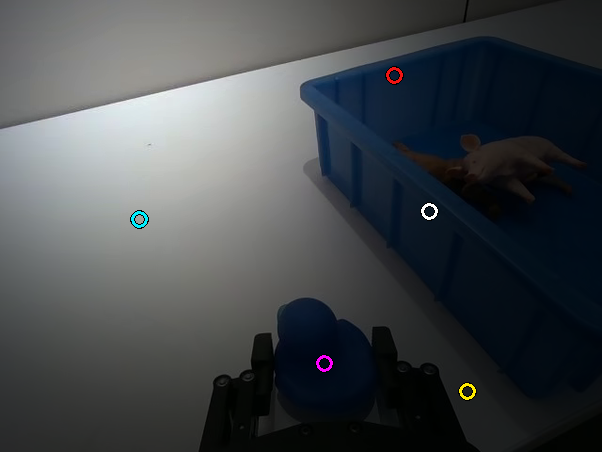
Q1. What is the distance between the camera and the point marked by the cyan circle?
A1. 26.1 centimetres

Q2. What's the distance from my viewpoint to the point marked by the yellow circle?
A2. 16.7 centimetres

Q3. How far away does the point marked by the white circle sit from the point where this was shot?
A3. 17.2 centimetres

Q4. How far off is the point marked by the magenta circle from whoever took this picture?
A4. 14.1 centimetres

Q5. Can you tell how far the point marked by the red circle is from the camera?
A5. 26.8 centimetres

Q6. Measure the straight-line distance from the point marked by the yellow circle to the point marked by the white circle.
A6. 8.3 centimetres

